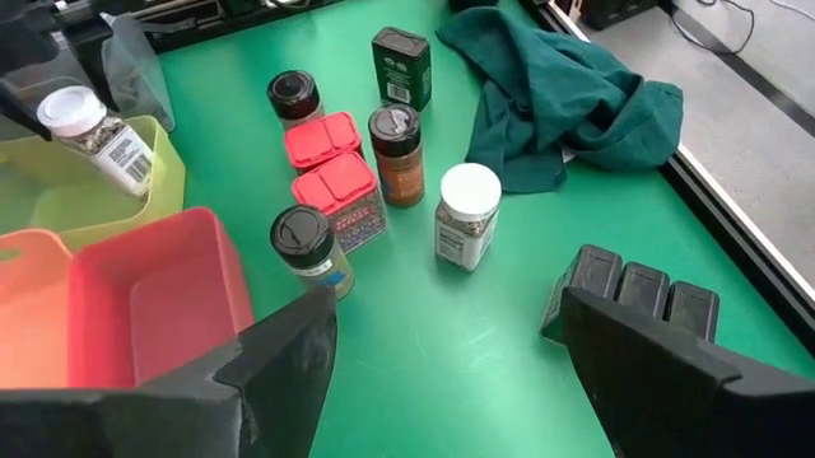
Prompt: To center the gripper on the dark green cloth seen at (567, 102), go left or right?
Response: Right

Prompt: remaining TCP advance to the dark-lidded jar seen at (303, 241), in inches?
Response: 7.1 in

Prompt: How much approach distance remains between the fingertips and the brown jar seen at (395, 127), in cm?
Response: 25.8 cm

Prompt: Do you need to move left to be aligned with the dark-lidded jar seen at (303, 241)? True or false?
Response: True

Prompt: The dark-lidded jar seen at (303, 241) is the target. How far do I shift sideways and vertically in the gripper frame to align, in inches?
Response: Left: 3.5 in / down: 2.2 in

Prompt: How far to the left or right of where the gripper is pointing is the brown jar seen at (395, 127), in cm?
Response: Left: 2.6 cm

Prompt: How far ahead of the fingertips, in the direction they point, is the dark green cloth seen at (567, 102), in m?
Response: 0.327 m

